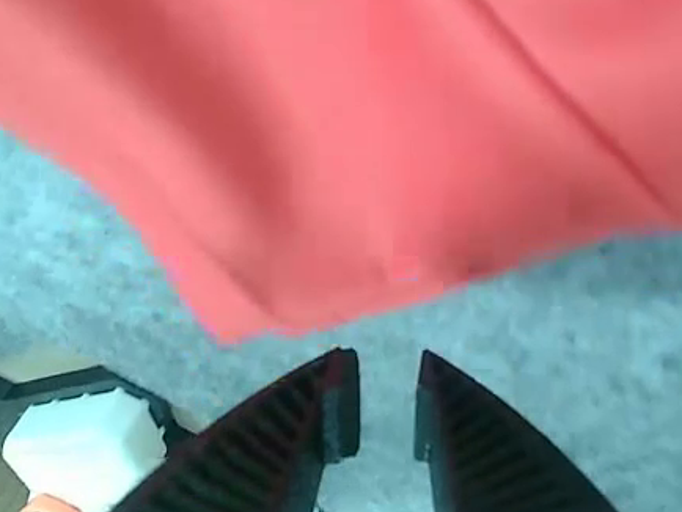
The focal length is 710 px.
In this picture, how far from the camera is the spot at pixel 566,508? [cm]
~8.9 cm.
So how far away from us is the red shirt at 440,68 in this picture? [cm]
~10.6 cm.
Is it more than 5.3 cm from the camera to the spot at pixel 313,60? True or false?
True.
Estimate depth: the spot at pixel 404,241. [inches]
~5.3 in.
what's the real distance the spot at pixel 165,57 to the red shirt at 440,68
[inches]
~1.9 in.
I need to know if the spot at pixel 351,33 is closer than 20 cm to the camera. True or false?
True.
